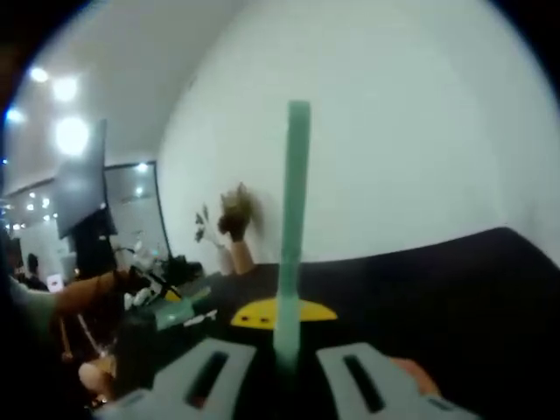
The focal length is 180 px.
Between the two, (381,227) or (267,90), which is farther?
(267,90)

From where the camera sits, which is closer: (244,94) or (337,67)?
(337,67)

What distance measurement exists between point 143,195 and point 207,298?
2.511 metres

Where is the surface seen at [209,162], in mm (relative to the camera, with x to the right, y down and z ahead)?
(-478, -301, 1035)

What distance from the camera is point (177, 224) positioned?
1738mm

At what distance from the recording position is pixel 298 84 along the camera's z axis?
55.3 centimetres

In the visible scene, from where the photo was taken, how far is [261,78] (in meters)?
0.658

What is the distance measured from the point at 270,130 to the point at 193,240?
1.213m

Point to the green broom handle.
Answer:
[292,227]

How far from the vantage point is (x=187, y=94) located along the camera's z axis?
121.4cm

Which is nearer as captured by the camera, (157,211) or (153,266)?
(153,266)

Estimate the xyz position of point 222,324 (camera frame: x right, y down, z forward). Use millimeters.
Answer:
(-137, 240, 320)

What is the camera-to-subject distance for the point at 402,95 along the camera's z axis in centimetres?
35.4

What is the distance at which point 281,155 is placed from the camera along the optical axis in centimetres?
66.3

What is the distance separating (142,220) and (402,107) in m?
2.926

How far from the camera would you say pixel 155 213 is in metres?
2.184

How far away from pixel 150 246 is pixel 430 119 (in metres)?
2.941

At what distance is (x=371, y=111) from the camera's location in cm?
42.5
